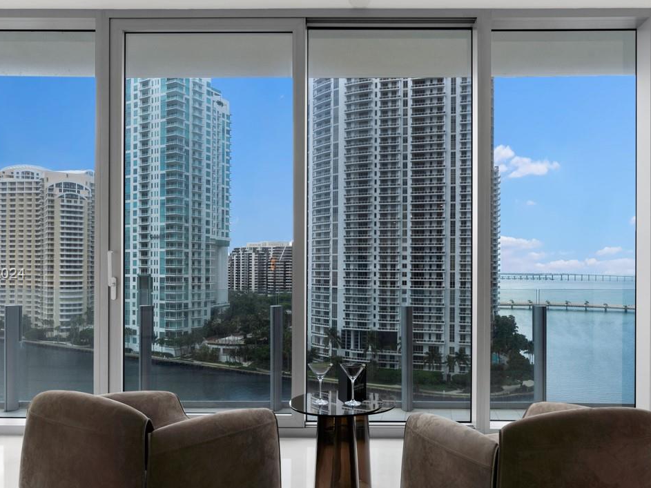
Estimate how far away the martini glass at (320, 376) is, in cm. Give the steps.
Opposite edges: (319, 362), (320, 405)
Real span: about 23.4 cm
Span in pixels = sqrt((320 - 319)^2 + (405 - 362)^2) = 43 px
Focal length: about 520 px
Depth = focal length * real span / span in pixels = 520 * 23.4 / 43 = 283.0 cm
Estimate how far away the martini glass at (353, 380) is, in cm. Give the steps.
Opposite edges: (352, 362), (352, 407)
Real span: about 23.9 cm
Span in pixels = 407 - 362 = 45 px
Depth = focal length * real span / span in pixels = 520 * 23.9 / 45 = 276.2 cm
